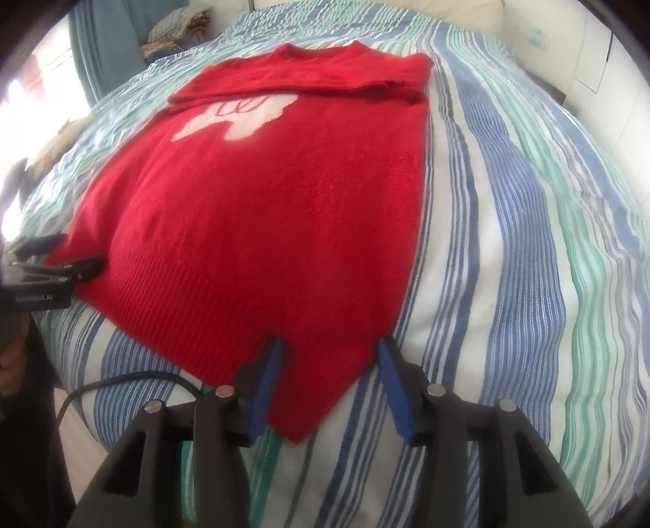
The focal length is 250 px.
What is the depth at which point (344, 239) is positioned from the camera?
0.390 feet

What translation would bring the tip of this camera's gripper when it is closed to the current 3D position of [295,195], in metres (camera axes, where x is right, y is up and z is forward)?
(-0.019, 0.082, 0.001)

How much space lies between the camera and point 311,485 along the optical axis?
0.080 meters

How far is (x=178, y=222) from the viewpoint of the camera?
127 mm

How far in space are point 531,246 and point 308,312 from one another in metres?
0.138

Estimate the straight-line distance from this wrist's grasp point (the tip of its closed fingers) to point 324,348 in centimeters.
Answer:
2.9

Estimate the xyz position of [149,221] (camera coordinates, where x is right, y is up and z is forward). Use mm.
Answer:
(-116, 38, 131)

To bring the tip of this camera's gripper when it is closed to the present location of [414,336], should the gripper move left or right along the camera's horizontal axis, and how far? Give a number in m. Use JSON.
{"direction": "right", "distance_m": 0.036}

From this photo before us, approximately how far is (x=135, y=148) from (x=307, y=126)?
212 millimetres

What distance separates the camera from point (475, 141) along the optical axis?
16.9 centimetres

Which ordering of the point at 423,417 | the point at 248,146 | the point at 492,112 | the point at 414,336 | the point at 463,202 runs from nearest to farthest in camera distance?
the point at 423,417, the point at 414,336, the point at 463,202, the point at 248,146, the point at 492,112

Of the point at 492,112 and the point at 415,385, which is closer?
the point at 415,385

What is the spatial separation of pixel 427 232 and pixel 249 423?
0.387 ft

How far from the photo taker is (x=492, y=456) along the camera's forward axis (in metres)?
0.046

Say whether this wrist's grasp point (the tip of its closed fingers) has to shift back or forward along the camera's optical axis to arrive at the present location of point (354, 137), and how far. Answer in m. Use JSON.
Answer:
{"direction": "forward", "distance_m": 0.027}

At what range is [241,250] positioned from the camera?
11.7cm

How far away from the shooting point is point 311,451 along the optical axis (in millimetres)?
86

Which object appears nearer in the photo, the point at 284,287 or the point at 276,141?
the point at 284,287

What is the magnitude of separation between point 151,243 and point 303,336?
4.23 inches

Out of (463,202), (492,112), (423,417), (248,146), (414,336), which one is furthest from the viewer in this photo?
(492,112)

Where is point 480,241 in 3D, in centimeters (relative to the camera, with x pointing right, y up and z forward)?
(8.4, 2.1, 12.0)

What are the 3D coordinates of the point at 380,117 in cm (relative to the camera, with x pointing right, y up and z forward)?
(4.2, 13.2, 17.2)

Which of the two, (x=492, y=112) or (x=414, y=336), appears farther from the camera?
(x=492, y=112)

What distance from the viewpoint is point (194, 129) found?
0.615 feet

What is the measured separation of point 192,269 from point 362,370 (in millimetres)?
94

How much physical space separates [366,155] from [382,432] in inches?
6.05

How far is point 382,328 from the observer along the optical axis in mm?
105
